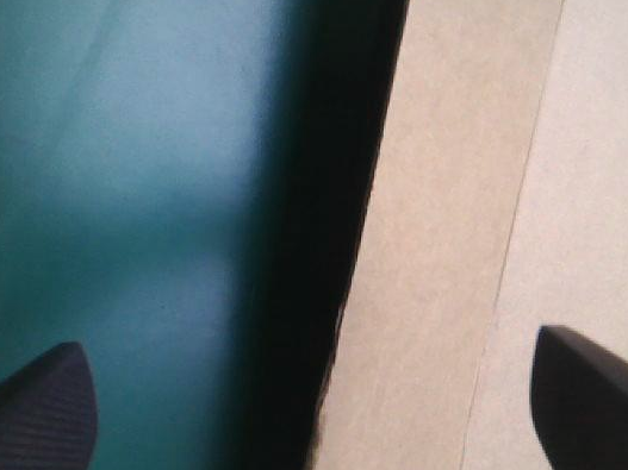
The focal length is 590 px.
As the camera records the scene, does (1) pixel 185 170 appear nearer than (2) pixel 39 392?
No

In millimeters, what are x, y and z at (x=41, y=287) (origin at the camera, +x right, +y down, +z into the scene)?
(-73, 14, 157)

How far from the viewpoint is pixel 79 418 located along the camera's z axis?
0.366 feet

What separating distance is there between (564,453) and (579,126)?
0.175 meters

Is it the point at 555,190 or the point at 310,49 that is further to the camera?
the point at 555,190

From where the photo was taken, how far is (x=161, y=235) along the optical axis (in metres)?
0.170

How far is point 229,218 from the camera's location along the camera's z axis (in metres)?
0.179

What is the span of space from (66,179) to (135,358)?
5.6cm

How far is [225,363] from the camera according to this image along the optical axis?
0.615 feet

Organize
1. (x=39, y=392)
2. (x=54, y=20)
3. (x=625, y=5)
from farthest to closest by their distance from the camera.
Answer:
1. (x=625, y=5)
2. (x=54, y=20)
3. (x=39, y=392)

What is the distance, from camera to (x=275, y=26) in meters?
0.175

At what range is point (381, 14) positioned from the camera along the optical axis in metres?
0.190

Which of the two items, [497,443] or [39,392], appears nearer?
[39,392]

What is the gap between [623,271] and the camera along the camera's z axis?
0.914 ft

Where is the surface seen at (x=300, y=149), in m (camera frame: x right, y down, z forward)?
(-0.004, -0.027, 0.186)

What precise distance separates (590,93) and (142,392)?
20.8 cm

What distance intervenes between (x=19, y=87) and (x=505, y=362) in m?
0.207

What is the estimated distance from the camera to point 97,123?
15.6 cm

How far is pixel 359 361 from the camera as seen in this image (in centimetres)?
16.6

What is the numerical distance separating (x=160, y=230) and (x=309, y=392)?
0.079 m

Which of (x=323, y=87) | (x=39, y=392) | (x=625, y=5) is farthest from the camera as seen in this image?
(x=625, y=5)

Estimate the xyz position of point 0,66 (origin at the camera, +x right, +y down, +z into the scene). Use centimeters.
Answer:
(-7.6, -4.1, 14.3)

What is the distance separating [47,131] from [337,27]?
9.2cm
